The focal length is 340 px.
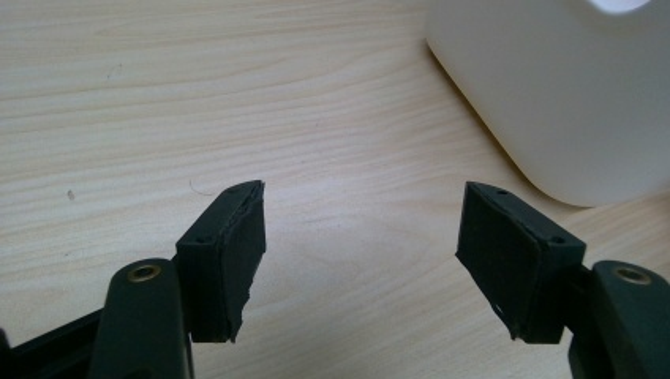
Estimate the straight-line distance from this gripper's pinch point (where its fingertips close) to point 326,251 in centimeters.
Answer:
4.8

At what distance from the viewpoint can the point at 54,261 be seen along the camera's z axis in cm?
13.8

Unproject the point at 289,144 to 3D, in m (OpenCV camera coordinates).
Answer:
(-0.024, -0.024, 0.184)

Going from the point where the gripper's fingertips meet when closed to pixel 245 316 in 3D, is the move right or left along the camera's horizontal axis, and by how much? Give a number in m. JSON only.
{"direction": "left", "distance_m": 0.045}

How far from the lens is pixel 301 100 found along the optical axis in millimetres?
202

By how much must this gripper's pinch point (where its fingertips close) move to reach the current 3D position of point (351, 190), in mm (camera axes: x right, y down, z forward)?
(-1, -7, 60)

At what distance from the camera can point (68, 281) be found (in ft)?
0.442

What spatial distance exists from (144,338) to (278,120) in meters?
0.152

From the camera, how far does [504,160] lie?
7.76 inches

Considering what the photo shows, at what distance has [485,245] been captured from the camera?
0.089m

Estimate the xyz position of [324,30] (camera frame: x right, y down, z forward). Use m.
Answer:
(-0.007, -0.111, 0.239)

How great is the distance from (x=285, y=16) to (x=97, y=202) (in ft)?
0.564

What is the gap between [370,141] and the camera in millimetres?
192

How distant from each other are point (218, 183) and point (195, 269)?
0.102m

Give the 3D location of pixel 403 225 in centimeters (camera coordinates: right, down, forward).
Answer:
(3.3, 1.7, 16.7)

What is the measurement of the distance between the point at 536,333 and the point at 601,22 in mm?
118

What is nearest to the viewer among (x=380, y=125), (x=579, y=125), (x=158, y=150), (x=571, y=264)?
(x=571, y=264)

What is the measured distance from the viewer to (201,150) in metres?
0.175

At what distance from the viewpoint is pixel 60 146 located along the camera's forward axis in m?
0.166

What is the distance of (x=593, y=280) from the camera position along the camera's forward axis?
0.065 m

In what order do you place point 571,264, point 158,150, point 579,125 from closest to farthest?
1. point 571,264
2. point 579,125
3. point 158,150

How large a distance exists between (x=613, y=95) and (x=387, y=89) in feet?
0.380

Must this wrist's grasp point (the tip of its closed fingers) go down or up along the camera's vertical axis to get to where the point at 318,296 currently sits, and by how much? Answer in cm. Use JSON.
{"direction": "down", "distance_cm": 3.7}

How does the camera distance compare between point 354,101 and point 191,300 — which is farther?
point 354,101

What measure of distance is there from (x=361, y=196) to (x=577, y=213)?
11.9 cm

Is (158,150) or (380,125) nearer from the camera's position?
(158,150)

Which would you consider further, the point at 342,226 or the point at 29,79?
the point at 29,79
